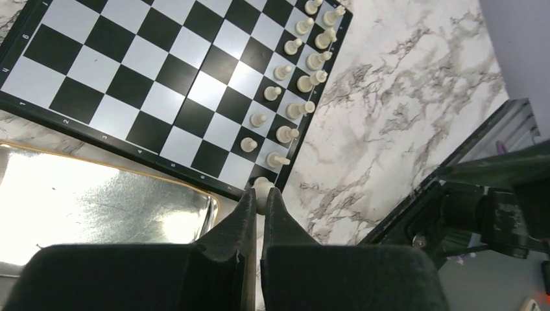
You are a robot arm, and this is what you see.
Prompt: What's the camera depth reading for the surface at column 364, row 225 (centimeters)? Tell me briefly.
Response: Looks like 40.7 cm.

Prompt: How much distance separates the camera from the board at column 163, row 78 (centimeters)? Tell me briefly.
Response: 27.2 cm, roughly.

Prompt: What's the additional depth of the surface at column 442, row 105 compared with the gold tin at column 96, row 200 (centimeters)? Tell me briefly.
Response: by 20.8 cm

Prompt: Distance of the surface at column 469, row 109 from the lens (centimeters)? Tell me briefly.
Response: Looks like 50.3 cm.

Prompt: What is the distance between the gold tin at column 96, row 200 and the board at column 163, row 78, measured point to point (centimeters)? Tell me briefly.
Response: 13.3 cm

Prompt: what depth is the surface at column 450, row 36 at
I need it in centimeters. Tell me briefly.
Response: About 47.6 cm from the camera.

